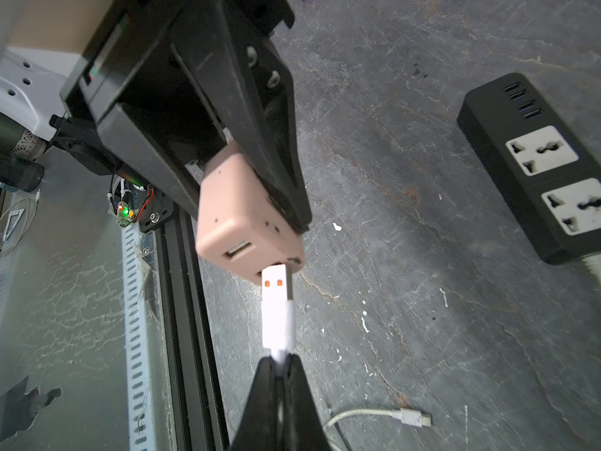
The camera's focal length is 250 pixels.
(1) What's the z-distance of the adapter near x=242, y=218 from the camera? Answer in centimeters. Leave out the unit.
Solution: 7.8
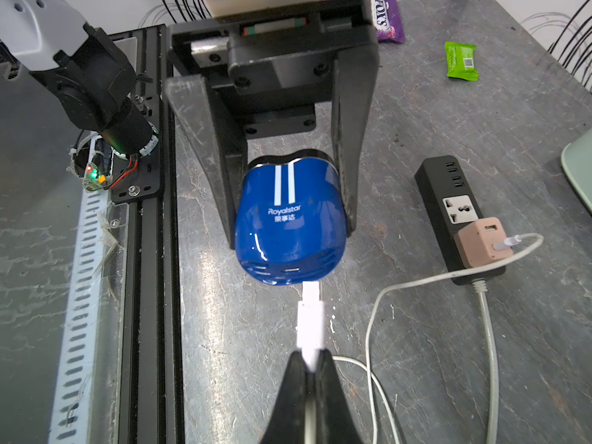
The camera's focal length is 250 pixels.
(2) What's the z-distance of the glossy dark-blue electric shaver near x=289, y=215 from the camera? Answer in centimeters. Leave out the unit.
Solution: 11.0
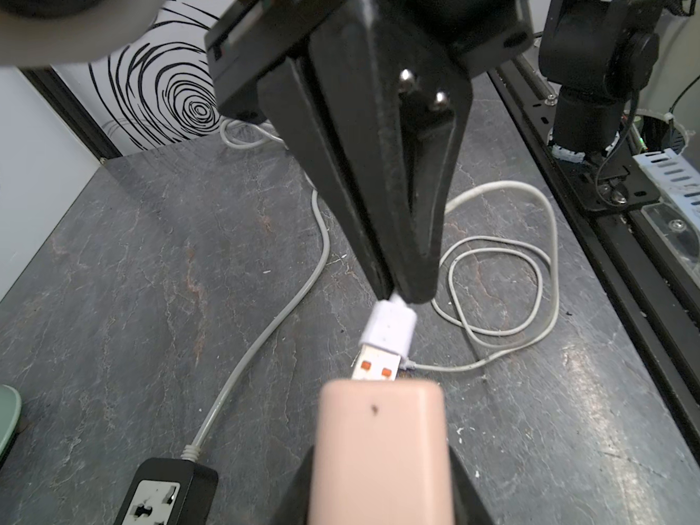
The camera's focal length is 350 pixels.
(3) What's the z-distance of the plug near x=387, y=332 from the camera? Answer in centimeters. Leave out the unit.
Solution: 10.7
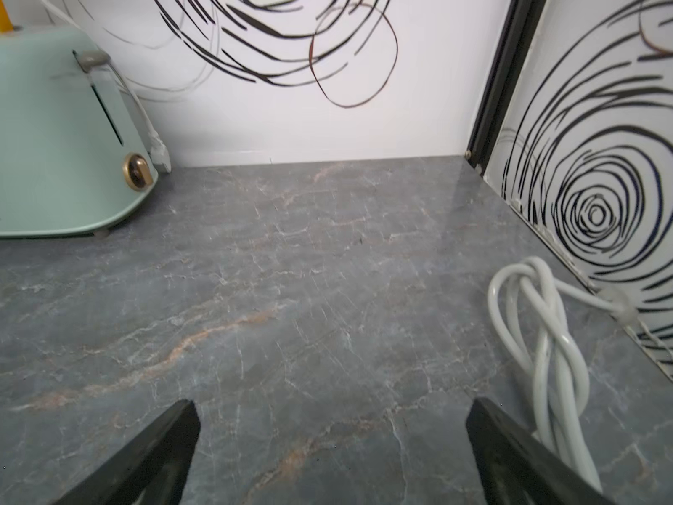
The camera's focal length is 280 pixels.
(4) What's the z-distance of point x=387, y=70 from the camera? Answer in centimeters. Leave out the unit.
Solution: 40.2
